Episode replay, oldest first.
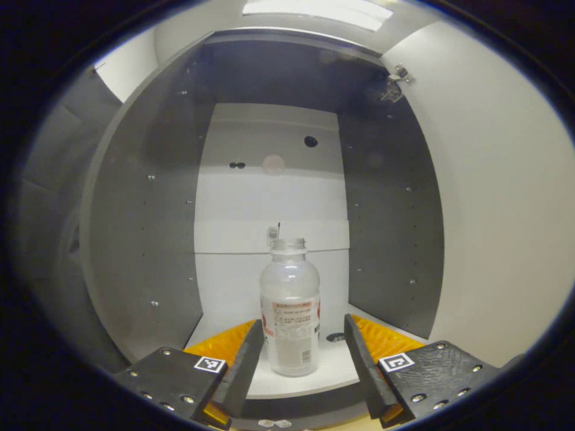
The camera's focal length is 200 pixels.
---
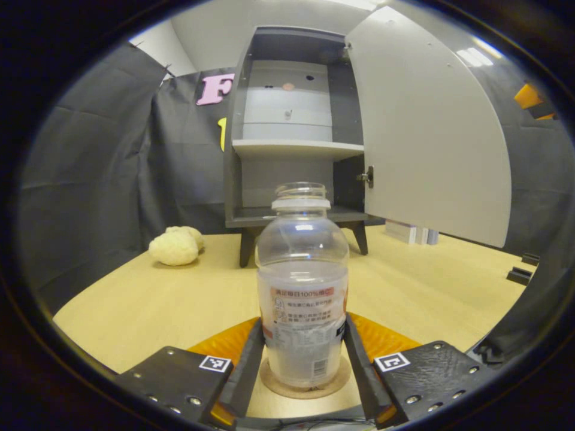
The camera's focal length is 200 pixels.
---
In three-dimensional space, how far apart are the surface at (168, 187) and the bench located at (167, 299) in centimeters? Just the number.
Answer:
83.9
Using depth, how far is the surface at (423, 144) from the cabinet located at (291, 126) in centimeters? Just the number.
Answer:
56.5
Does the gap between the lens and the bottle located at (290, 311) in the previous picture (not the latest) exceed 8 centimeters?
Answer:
yes
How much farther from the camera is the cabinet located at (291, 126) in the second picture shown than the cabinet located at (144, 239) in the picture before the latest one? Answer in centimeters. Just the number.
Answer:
53.1
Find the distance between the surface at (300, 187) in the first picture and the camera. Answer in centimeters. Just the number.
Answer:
45.4
